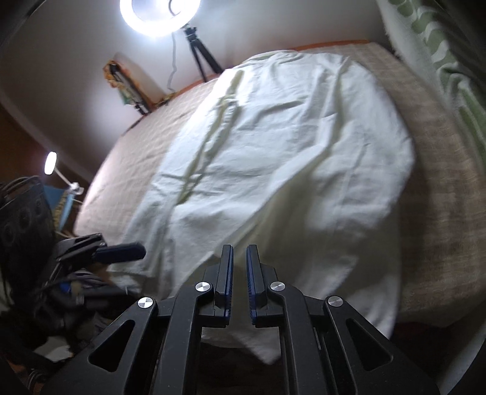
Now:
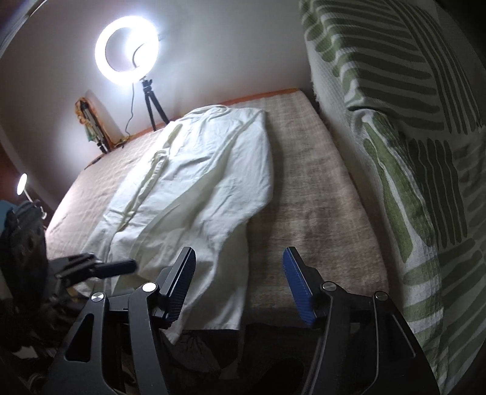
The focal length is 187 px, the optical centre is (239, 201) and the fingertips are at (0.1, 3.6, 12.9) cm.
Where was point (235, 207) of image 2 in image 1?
[383, 160]
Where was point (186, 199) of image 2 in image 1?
[289, 153]
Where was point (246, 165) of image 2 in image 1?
[369, 110]
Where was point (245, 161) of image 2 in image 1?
[367, 106]
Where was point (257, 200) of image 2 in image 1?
[403, 156]
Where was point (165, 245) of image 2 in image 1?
[267, 221]
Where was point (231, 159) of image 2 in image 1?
[344, 102]
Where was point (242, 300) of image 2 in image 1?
[396, 294]
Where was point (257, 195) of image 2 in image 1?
[399, 149]
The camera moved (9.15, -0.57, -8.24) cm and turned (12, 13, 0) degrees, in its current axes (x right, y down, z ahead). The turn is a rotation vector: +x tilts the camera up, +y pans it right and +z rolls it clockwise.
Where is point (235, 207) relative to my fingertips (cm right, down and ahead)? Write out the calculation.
Same point in image 1: (383, 160)
Lens distortion: too large to triangulate
Estimated depth ≈ 24.8 cm
Right of the camera = (x - centre x) · depth / focal length = (235 - 239) · 24.8 / 187 = -0.5 cm
Down from the camera = (y - centre y) · depth / focal length = (207 - 201) · 24.8 / 187 = 0.8 cm
Offset = (right, down, depth) - fingertips = (-0.5, 0.8, 24.8) - (0.1, 3.6, 12.9) = (-0.6, -2.8, 11.9) cm
Between the fingers? no
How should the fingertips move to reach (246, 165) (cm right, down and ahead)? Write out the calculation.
Same point in image 1: (369, 110)
Lens distortion: too large to triangulate
Estimated depth ≈ 30.1 cm
Right of the camera = (x - centre x) · depth / focal length = (246 - 239) · 30.1 / 187 = 1.1 cm
Down from the camera = (y - centre y) · depth / focal length = (165 - 201) · 30.1 / 187 = -5.8 cm
Offset = (right, down, depth) - fingertips = (1.1, -5.8, 30.1) - (0.1, 3.6, 12.9) = (1.0, -9.4, 17.2) cm
Between the fingers? no
